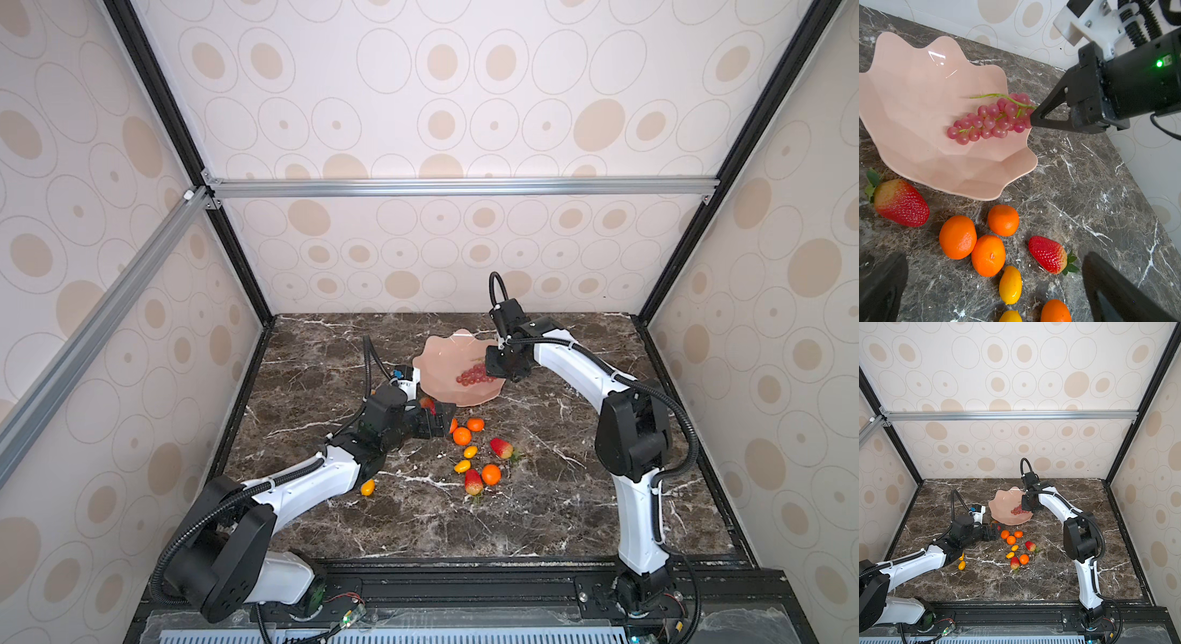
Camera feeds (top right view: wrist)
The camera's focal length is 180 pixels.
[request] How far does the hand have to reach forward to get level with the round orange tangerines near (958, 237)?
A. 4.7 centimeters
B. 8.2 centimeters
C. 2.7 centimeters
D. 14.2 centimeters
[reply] B. 8.2 centimeters
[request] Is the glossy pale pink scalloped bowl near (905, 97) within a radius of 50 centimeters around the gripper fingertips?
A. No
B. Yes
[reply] B. Yes
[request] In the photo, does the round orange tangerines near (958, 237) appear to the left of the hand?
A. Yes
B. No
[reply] A. Yes
